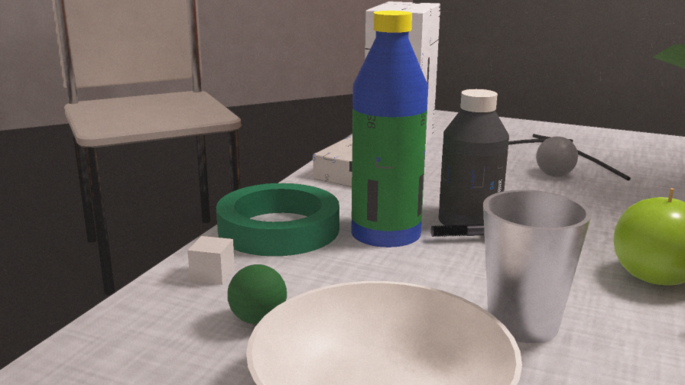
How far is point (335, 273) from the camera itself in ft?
1.78

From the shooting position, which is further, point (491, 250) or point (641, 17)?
point (641, 17)

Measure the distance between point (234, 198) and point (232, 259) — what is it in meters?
0.09

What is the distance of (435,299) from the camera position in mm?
451

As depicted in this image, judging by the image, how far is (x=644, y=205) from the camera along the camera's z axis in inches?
20.45

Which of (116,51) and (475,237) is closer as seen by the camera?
(475,237)

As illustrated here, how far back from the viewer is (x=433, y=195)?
698 mm

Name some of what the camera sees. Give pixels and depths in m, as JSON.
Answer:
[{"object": "block", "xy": [211, 260], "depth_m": 0.519}, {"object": "bolt", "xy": [457, 230], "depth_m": 0.593}, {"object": "cup", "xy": [532, 259], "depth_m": 0.426}]

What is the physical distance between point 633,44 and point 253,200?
635mm

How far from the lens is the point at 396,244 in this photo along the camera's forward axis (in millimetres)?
587

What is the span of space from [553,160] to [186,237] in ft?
5.79

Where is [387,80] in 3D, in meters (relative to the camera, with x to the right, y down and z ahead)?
(0.035, -0.086, 0.541)

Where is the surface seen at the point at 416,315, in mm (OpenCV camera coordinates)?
(47, 79, 452)

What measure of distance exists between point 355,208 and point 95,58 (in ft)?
5.74

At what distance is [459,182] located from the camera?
0.60 meters

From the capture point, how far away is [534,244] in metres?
0.42

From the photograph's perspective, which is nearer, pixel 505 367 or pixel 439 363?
pixel 505 367

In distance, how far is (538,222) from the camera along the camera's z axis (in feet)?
1.57
